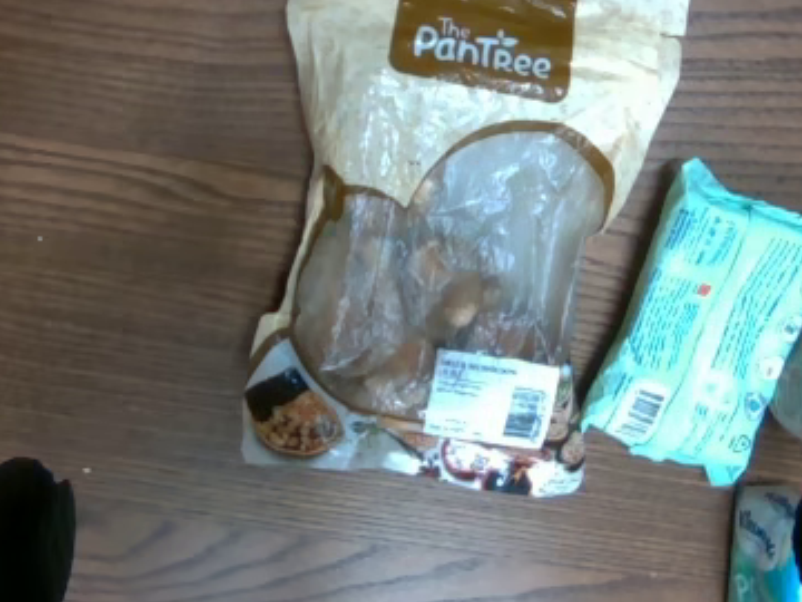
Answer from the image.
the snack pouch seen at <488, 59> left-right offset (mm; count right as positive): 30
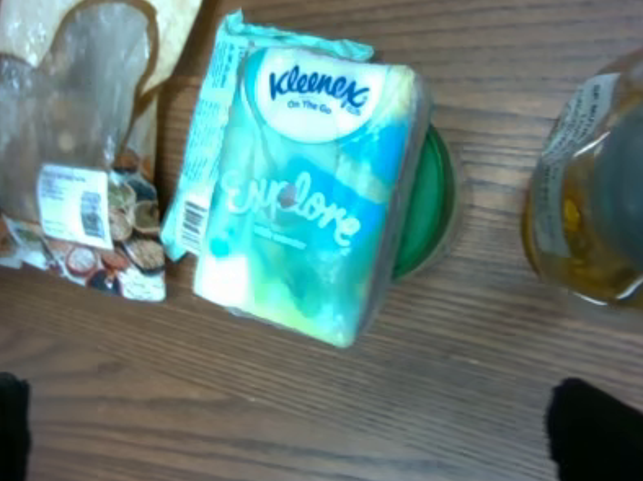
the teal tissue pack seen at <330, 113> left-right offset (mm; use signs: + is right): 7
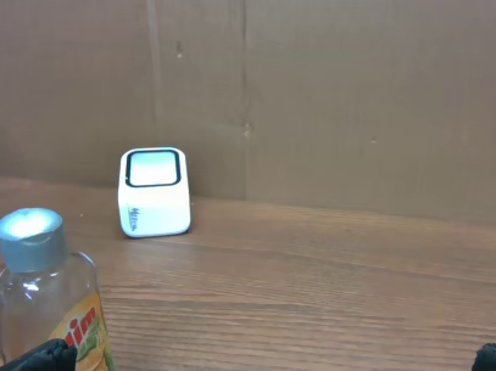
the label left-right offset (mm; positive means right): -119
